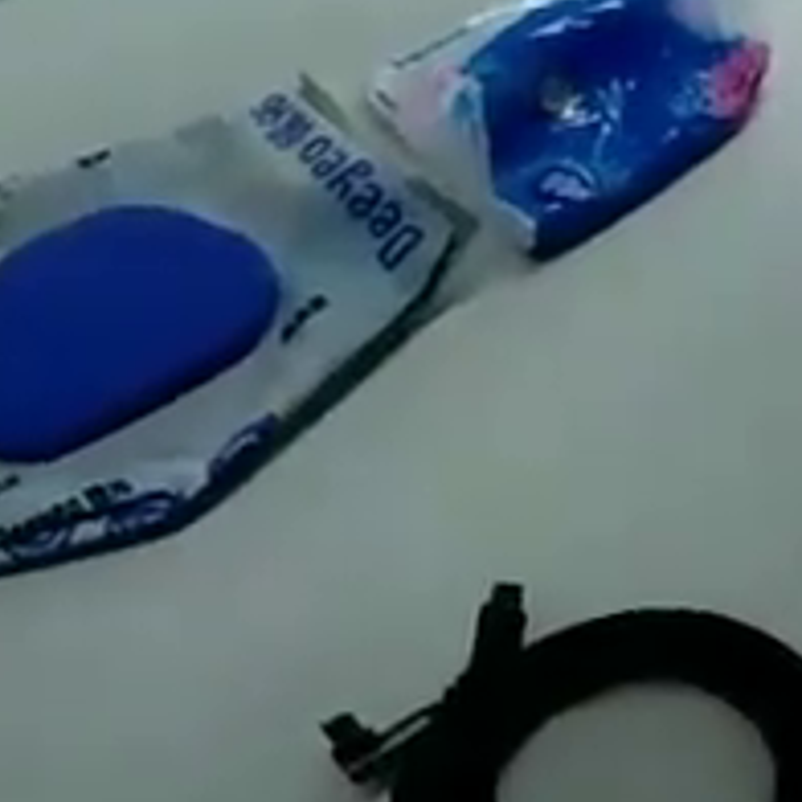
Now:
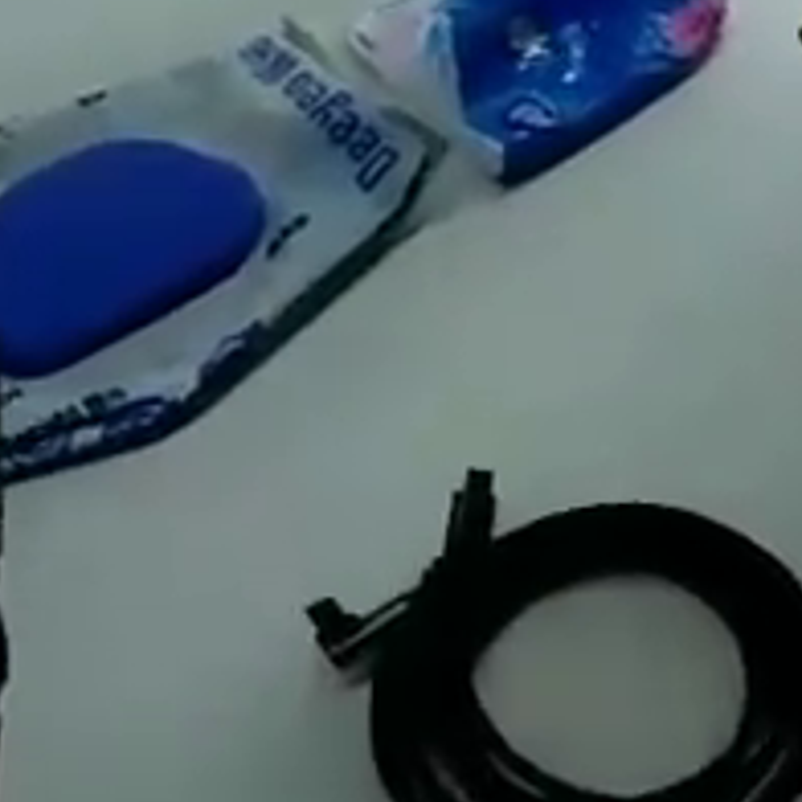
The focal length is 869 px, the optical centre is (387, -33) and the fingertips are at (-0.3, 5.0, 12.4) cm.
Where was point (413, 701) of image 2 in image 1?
out of view
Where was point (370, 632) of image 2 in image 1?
[390, 748]
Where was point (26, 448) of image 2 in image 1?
[25, 540]
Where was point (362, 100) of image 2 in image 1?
[384, 169]
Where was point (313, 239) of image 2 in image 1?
[330, 323]
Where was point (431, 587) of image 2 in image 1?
[454, 701]
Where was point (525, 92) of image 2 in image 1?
[558, 160]
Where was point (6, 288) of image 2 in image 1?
[2, 365]
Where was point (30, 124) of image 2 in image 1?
[28, 185]
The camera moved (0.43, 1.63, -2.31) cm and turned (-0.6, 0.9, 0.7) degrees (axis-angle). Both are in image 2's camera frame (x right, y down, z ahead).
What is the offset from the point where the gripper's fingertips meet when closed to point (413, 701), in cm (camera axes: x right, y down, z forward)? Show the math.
Same point in image 1: out of view, so can't triangulate
Depth by eye ≈ 14.3 cm
Right of the camera ≈ 0.6 cm
Down from the camera ≈ 16.5 cm
From the fingertips = (right, down, depth) - fingertips = (0.6, 16.5, 14.3) - (-0.3, 5.0, 12.4) = (0.9, 11.5, 1.9) cm
Would closing now pinch that exact spot? no
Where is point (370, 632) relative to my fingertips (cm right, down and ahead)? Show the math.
Same point in image 1: (390, 748)
Lens distortion: too large to triangulate
Depth by eye ≈ 15.6 cm
Right of the camera ≈ -0.4 cm
Down from the camera ≈ 15.2 cm
From the fingertips = (right, down, depth) - fingertips = (-0.4, 15.2, 15.6) - (-0.3, 5.0, 12.4) = (-0.1, 10.2, 3.2) cm
Would closing now pinch that exact spot? no
